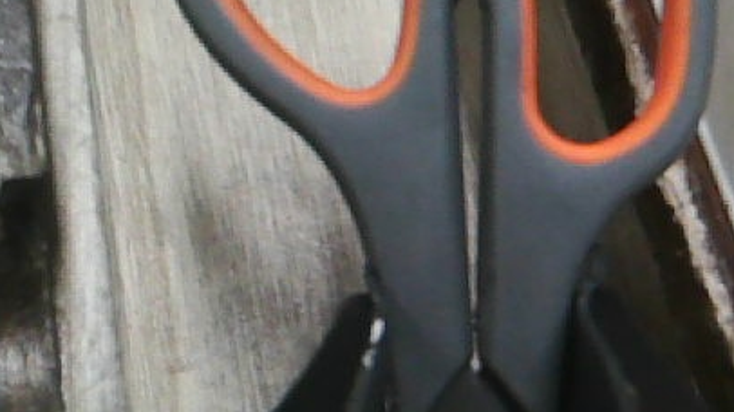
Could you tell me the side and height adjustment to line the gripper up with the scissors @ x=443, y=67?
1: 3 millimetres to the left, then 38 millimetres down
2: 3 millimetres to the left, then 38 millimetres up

2

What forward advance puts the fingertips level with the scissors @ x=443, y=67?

8 millimetres.

